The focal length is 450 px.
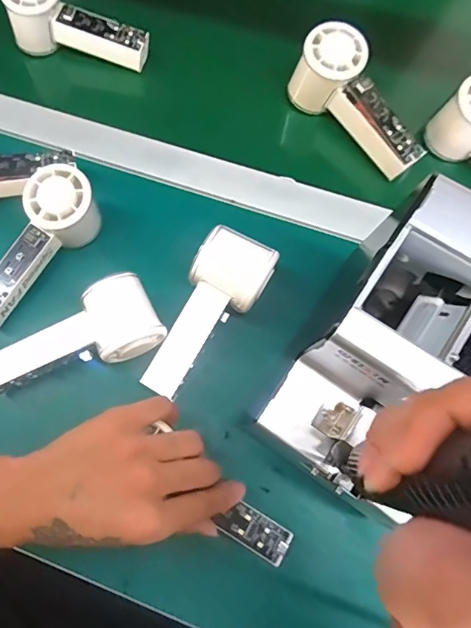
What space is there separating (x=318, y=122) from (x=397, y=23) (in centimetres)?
55.3

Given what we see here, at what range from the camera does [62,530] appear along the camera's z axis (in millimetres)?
254

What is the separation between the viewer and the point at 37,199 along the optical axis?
345mm

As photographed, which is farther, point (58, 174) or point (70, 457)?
point (58, 174)

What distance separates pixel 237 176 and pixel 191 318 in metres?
0.166

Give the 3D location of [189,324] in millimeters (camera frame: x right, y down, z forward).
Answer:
(-42, 9, 365)

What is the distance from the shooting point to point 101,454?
26.9 centimetres

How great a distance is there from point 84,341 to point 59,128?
25.3cm

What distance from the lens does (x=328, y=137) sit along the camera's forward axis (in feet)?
1.619

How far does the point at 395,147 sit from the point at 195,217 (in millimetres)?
189

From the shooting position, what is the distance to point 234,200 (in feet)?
1.430

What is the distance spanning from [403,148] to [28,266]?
35.0 centimetres

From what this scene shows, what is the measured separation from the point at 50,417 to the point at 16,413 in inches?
1.16

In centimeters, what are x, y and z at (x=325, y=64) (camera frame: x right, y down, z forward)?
(7.4, -22.6, 43.3)

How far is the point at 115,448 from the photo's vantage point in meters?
0.272

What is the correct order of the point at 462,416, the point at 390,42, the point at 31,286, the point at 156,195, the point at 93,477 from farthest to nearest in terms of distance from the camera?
the point at 390,42
the point at 156,195
the point at 31,286
the point at 93,477
the point at 462,416

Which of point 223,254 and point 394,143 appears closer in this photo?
point 223,254

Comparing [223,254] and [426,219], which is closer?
[426,219]

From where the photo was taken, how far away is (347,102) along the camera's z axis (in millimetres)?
451

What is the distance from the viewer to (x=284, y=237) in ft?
1.422

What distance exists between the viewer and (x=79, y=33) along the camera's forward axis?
447mm

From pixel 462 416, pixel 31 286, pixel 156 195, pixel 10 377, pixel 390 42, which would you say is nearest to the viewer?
pixel 462 416

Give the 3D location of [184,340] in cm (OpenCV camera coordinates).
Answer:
(-4.6, 2.2, 36.1)
